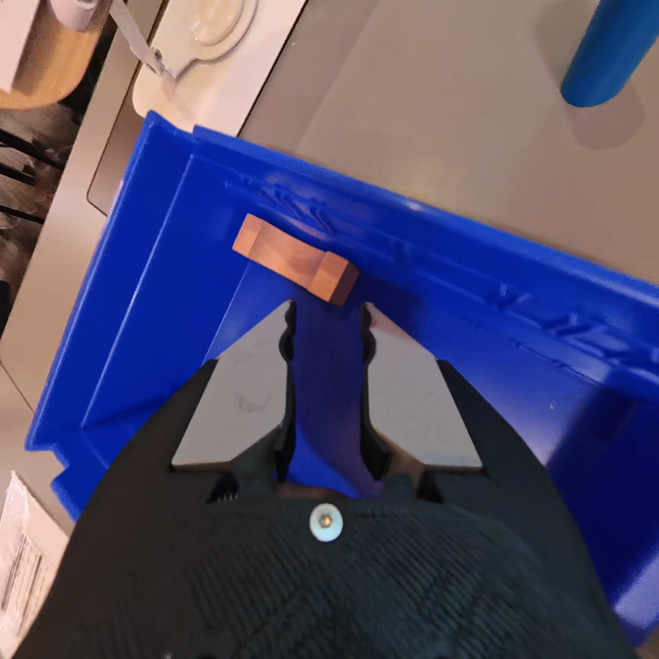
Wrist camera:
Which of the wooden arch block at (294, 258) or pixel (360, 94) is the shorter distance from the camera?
The wooden arch block at (294, 258).
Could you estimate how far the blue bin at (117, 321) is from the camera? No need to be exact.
7 inches.
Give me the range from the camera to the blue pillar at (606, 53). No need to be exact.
5 inches.
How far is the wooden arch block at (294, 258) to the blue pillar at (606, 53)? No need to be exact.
7 inches.
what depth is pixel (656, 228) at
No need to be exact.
6 inches.
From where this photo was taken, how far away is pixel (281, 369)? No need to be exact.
4 inches.
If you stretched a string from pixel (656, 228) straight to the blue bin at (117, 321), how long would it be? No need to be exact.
12 inches.
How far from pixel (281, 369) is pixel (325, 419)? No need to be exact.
5 inches.
